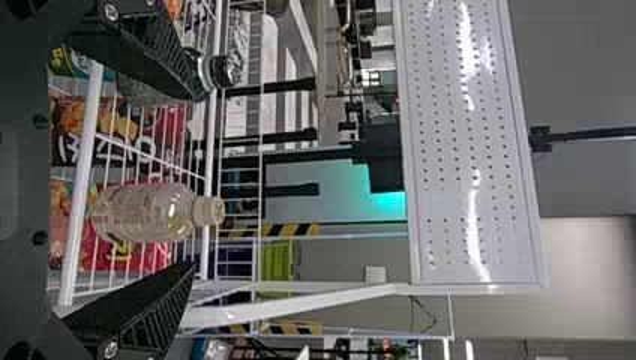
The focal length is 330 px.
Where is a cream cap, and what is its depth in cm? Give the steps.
Position in the image: (207, 210)
Edges: (192, 211), (225, 211)
Span in pixels = 225 - 192 = 33 px
Physical span: about 3.4 cm
Distance from the camera = focal length * physical span / span in pixels = 330 * 3.4 / 33 = 34.0 cm
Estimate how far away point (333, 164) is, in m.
2.329
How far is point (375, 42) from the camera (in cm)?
960.7
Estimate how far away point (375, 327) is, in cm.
200.5
